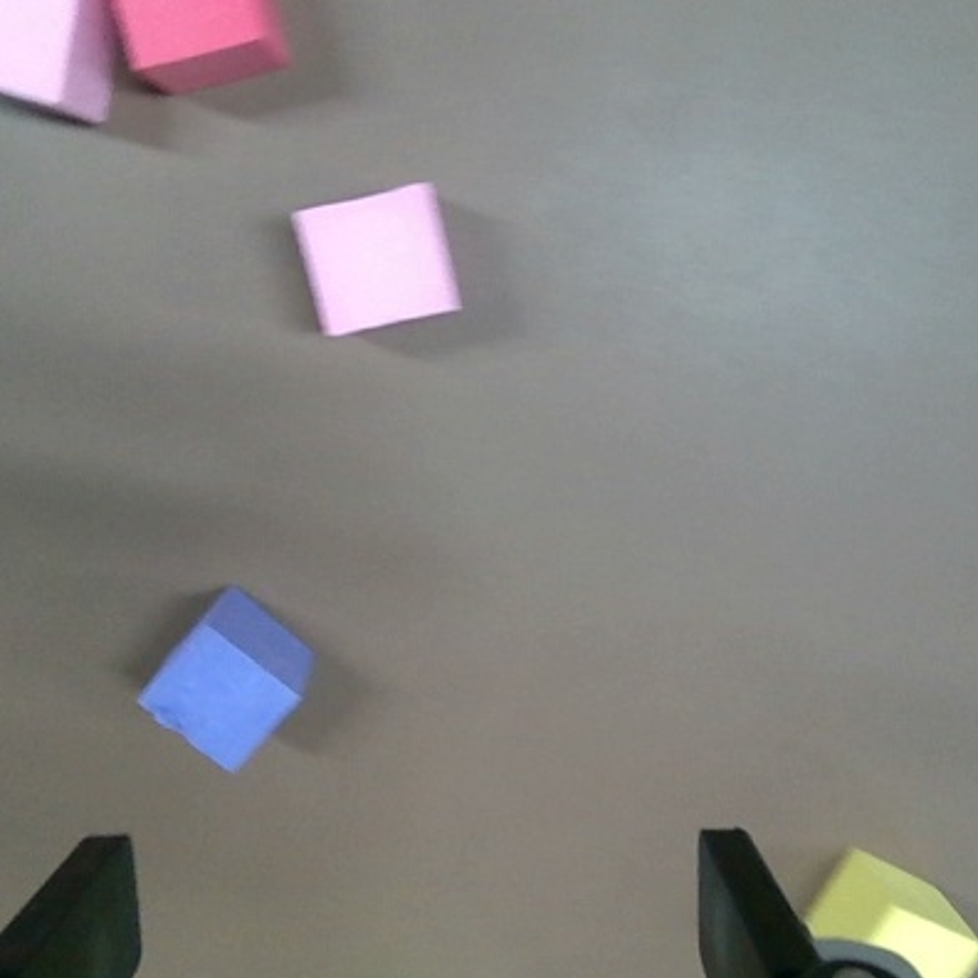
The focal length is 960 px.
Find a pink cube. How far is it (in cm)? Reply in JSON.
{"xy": [374, 250], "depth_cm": 43.9}
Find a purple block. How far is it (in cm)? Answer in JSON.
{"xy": [233, 680], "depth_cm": 48.5}
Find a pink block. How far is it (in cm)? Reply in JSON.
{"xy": [13, 13], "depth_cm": 41.4}
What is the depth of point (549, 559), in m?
0.54
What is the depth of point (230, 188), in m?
0.49
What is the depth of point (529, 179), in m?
0.49
